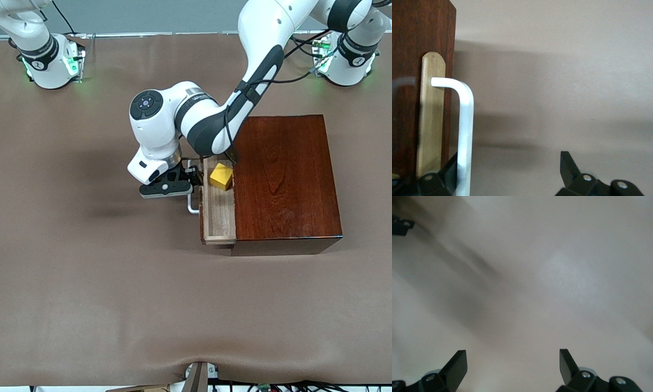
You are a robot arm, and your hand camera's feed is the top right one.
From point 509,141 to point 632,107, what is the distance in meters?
0.20

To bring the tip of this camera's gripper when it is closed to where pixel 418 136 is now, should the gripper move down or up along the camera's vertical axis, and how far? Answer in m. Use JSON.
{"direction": "up", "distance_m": 0.032}

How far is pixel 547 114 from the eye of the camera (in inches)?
10.28

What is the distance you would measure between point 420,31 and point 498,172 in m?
0.23

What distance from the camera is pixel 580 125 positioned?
0.841 ft

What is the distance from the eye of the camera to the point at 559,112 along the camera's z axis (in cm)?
25.9

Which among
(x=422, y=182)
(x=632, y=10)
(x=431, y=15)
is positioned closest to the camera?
(x=422, y=182)

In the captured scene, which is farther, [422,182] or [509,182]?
[509,182]

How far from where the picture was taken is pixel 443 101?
0.491ft

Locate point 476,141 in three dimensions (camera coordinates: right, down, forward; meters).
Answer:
(-0.081, 0.072, 0.271)

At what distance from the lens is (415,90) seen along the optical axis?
0.410 ft

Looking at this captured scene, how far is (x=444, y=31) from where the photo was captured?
6.01 inches

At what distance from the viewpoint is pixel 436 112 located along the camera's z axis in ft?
0.47

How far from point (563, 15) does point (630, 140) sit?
230mm

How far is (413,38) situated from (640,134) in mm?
315

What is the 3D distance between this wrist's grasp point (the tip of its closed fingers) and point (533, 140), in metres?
0.10

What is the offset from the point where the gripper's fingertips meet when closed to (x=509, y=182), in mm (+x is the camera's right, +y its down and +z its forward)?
(-14, 78, 102)

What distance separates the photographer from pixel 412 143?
0.12 meters

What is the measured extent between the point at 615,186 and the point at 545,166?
0.18 meters

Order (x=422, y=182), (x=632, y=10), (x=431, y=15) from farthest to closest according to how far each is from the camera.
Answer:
(x=632, y=10)
(x=431, y=15)
(x=422, y=182)

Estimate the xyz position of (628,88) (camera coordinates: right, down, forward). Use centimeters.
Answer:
(16.7, -1.9, 25.0)

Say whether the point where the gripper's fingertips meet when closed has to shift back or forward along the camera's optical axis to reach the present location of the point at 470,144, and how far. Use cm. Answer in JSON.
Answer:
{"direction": "back", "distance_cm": 3.2}

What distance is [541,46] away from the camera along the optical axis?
0.26m

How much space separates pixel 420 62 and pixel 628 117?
0.935 feet

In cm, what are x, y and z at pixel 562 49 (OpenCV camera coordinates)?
(6.3, -8.3, 26.0)

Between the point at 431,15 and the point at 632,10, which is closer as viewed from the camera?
the point at 431,15

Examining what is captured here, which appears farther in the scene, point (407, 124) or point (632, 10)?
point (632, 10)
